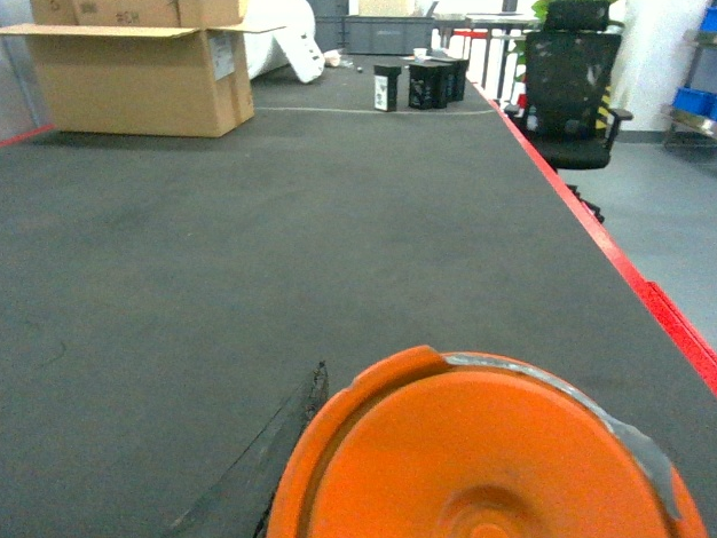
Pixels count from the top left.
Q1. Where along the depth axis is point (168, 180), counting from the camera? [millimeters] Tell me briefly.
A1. In camera coordinates, point (168, 180) has a depth of 928 mm.

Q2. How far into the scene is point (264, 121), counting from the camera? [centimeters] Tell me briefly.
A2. Point (264, 121) is at a depth of 135 cm.

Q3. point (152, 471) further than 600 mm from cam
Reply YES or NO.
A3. NO

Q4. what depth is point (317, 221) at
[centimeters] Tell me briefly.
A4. From the viewpoint of this photo, point (317, 221) is 76 cm away.

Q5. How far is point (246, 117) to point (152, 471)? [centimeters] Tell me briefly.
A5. A straight line from point (246, 117) to point (152, 471) would be 118 cm long.

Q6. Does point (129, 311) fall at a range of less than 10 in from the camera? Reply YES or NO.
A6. NO

